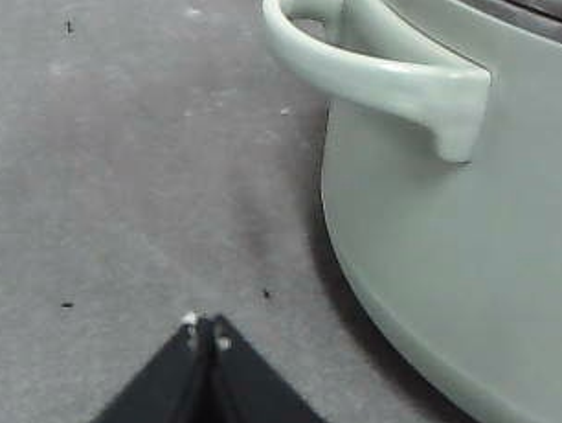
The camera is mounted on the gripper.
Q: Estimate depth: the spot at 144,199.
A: 34.8 cm
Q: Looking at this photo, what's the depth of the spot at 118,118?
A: 39.9 cm
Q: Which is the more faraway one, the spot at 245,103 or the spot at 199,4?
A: the spot at 199,4
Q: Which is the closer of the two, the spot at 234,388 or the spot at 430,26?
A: the spot at 234,388
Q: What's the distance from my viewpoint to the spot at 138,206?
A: 34.4 cm
